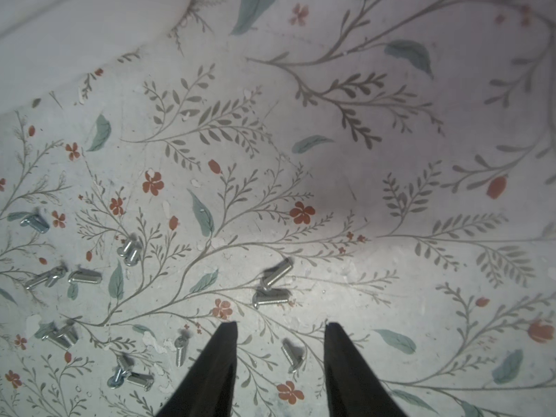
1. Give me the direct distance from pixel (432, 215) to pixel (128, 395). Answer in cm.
About 27.5 cm, straight-line.
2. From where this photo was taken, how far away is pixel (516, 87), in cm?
The depth is 11.2 cm.
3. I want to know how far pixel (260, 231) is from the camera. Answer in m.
Close to 0.153 m.
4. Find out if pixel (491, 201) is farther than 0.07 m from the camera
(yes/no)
Yes.
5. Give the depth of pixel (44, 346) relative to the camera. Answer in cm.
It's 21.9 cm away.
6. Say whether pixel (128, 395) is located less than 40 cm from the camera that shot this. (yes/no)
Yes.
